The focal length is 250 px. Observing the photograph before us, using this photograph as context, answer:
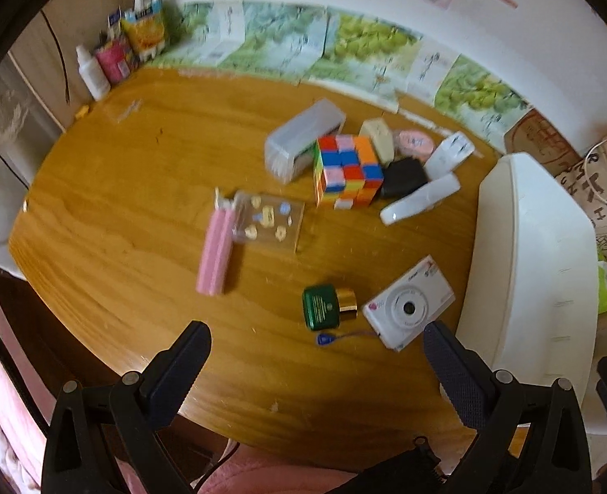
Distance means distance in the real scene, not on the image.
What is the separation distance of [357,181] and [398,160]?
0.066 m

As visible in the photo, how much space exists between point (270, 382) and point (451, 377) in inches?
7.20

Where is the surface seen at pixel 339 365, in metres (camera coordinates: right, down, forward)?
(0.033, 0.113, 0.222)

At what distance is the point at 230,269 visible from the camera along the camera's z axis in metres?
0.243

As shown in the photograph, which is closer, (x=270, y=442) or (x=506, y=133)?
(x=270, y=442)

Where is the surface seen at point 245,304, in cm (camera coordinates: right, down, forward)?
(-5.6, 5.4, 23.4)

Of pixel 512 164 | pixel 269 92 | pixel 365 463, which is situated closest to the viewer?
pixel 365 463

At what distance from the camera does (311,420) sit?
0.670 feet

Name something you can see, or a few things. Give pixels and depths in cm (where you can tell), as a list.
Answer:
- colourful cube (347, 170): 21.9 cm
- gold cap (347, 304): 20.5 cm
- pink case (215, 252): 22.5 cm
- clear plastic box (303, 138)
- wooden table (120, 172): 26.9 cm
- clear sticker box (268, 220)

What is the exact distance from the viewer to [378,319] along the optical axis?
21.7 centimetres

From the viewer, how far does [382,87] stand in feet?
1.110

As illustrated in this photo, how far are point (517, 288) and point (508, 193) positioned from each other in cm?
11.4

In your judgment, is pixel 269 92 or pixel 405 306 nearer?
pixel 405 306

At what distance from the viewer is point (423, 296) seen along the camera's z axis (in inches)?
8.83

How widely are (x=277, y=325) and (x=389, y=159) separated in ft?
0.651

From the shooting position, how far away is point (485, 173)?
1.003ft

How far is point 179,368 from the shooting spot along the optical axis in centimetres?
7.7

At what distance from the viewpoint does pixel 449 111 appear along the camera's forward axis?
0.338 m
